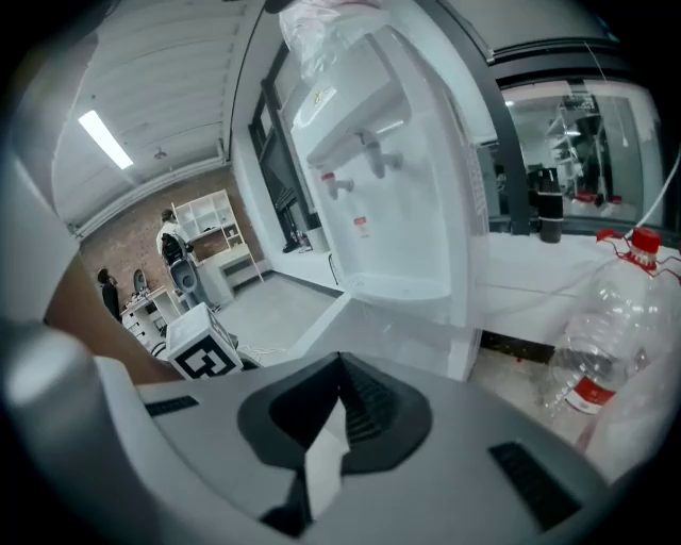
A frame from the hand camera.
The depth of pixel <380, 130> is 0.166 m.
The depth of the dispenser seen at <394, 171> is 0.203 m.
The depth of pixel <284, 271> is 2.361 m.
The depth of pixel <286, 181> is 1.789 m.
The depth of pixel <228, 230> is 2.588 m.
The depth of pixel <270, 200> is 2.281 m.
